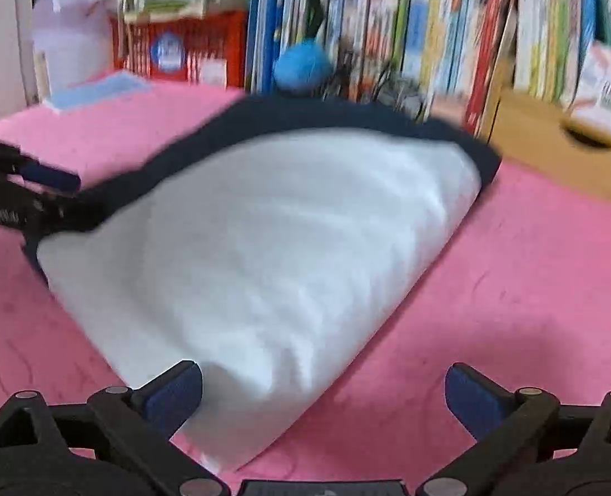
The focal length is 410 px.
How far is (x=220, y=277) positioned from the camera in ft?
0.670

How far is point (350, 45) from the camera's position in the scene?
539 mm

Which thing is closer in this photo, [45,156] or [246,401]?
[246,401]

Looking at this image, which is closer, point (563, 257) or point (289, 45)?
point (563, 257)

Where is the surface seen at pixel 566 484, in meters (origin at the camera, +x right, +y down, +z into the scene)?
(0.041, 0.037, 0.048)

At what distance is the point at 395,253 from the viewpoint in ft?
0.759

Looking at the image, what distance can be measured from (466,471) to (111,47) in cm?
93.0

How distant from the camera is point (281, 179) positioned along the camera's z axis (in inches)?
10.32

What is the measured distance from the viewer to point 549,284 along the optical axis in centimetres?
27.7

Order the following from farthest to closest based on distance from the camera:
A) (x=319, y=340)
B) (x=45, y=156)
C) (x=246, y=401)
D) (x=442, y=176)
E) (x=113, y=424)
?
(x=45, y=156), (x=442, y=176), (x=319, y=340), (x=246, y=401), (x=113, y=424)

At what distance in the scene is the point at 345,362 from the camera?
187 millimetres

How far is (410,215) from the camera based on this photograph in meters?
0.255

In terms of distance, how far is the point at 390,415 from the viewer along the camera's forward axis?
189 millimetres

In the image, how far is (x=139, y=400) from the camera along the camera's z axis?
0.091 metres

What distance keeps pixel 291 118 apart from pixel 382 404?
0.220 meters

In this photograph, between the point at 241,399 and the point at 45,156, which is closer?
the point at 241,399

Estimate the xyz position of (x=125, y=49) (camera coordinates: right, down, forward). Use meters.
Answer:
(-0.362, -0.403, 0.718)

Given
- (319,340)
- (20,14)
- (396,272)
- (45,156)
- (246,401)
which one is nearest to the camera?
(246,401)

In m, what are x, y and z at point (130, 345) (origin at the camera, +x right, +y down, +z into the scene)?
(-0.081, 0.044, 0.177)

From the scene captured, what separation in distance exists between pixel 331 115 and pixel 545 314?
217 mm

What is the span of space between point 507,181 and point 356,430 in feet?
1.136

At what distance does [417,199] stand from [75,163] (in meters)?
0.359

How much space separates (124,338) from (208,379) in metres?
0.051
